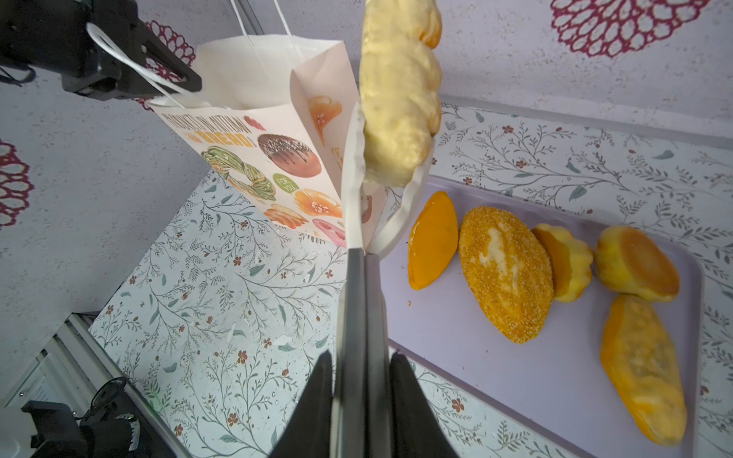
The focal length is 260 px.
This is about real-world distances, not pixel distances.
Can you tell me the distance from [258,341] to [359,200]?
0.40m

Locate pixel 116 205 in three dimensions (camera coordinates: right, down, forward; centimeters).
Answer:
(-53.6, -3.6, 55.5)

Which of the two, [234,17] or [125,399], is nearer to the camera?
[125,399]

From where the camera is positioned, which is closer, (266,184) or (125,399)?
(266,184)

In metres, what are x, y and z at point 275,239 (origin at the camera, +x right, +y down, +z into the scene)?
(-0.170, 0.029, 0.496)

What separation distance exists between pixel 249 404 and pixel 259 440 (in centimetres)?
4.5

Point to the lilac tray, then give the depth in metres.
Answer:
[495,377], 0.321 metres

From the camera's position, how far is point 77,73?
21.4 centimetres

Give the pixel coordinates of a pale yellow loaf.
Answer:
(398, 99)

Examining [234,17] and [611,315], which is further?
[234,17]

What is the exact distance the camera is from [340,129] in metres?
0.28

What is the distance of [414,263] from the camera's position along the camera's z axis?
0.37m

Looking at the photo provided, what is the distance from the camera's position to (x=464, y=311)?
36.1cm

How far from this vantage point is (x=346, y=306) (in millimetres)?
84

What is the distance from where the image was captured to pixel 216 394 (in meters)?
0.40

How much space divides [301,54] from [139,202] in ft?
1.85

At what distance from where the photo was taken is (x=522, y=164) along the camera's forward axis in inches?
17.23

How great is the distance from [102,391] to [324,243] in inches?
17.13

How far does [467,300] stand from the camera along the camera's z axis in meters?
0.37

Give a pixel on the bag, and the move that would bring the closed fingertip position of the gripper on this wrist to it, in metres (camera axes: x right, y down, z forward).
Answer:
[254, 151], offset (-0.120, -0.124, 0.189)
